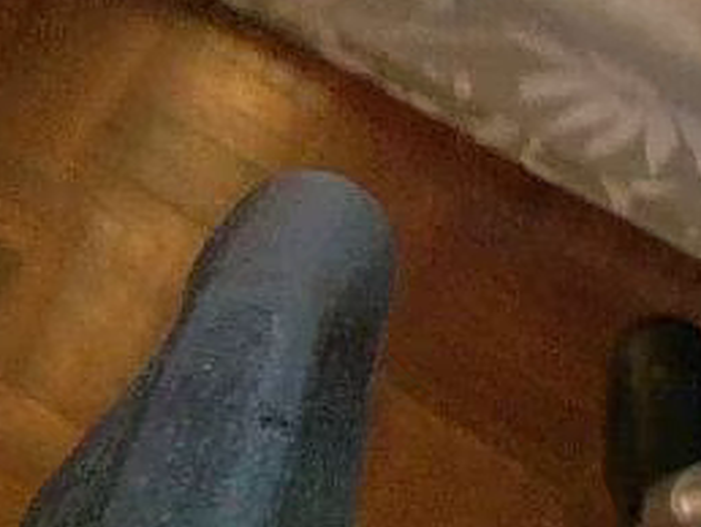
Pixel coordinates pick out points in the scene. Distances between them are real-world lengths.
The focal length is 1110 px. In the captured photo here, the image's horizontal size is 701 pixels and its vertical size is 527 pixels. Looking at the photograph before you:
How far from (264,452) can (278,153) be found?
2.172 ft

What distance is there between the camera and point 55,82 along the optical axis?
0.76 meters

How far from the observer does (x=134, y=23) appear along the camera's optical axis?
74.7cm

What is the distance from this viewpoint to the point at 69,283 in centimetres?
75.4

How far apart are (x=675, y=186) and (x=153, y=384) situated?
0.33 m

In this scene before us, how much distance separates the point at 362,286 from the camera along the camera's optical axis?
0.09 meters

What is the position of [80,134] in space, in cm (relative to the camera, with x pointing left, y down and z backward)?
(17.7, -8.7, -75.5)

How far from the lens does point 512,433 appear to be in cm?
68.7

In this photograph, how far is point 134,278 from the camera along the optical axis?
2.435ft

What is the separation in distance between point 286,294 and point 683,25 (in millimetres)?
236

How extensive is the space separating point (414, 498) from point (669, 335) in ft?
0.64

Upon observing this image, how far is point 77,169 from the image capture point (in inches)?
29.74

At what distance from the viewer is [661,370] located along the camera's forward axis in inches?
24.24

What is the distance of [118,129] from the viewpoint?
749mm

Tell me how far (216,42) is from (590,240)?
0.28 metres

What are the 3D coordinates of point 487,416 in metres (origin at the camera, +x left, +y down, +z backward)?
(-0.086, 0.096, -0.691)

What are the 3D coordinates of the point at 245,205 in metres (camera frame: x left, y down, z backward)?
(0.009, -0.005, -0.098)

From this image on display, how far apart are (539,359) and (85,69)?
0.36 meters
